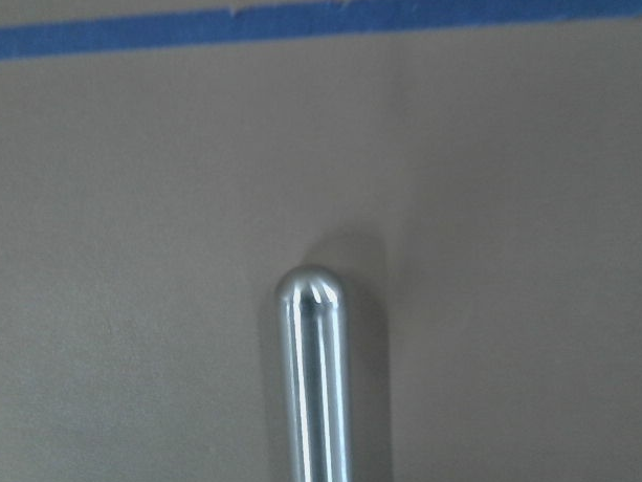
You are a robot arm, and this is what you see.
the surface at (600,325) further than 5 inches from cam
Yes.
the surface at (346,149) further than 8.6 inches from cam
No.
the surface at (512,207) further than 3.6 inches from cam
Yes.
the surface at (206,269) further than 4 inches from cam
Yes.
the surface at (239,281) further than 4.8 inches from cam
Yes.
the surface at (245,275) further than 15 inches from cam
No.
